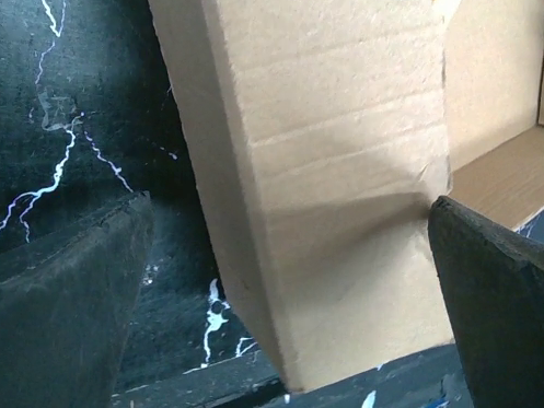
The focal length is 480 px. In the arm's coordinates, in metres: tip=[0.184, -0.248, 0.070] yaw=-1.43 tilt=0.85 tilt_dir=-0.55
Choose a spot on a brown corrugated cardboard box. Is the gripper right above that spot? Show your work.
Brown corrugated cardboard box: pixel (338, 123)
Spot straight below the gripper: (289, 206)
Error right in the picture ≈ 0.005 m
Error up in the picture ≈ 0.029 m
Picture right, in the arm's axes = (cos(yaw), sin(yaw)) = (cos(-1.43), sin(-1.43)) = (0.140, -0.990)
Picture up, in the arm's axes = (-sin(yaw), cos(yaw)) = (0.990, 0.140)
Move = error right × picture right + error up × picture up = 0.005 × (0.140, -0.990) + 0.029 × (0.990, 0.140) = (0.029, -0.001) m
Target = tip + move = (0.184, -0.248) + (0.029, -0.001) = (0.213, -0.249) m
Distance to move = √(0.029² + (-0.001)²) = 0.029 m
Lined up (within 0.02 m)? 0.029 ≥ 0.02, so no
